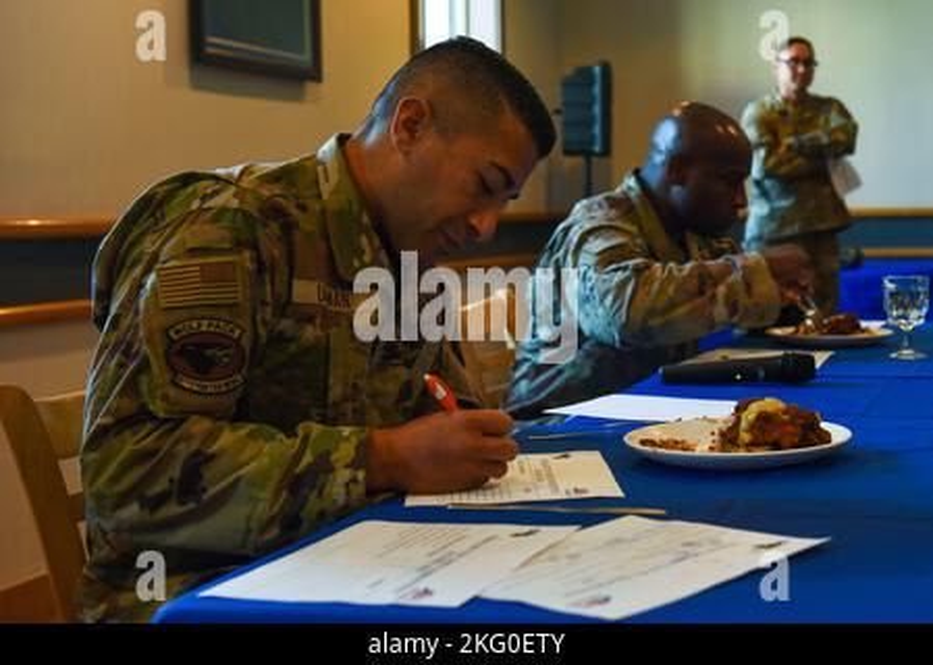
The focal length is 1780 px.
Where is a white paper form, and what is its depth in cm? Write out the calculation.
Location: (393, 566)
Opposite edges: (202, 595), (572, 528)
Size in pixels = sqrt((572 - 202)**2 + (595 - 528)**2) = 376 px
Physical size ~ 31.3 cm
Depth = focal length * physical size / size in pixels = 1780 * 31.3 / 376 = 148.2 cm
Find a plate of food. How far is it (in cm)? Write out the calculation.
Location: (742, 437)
Opposite edges: (626, 443), (850, 433)
Size in pixels = sqrt((850 - 626)**2 + (443 - 433)**2) = 224 px
Physical size ~ 23.3 cm
Depth = focal length * physical size / size in pixels = 1780 * 23.3 / 224 = 185.2 cm
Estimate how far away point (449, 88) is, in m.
1.966
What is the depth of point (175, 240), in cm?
179.1
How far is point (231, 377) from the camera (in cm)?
175.1
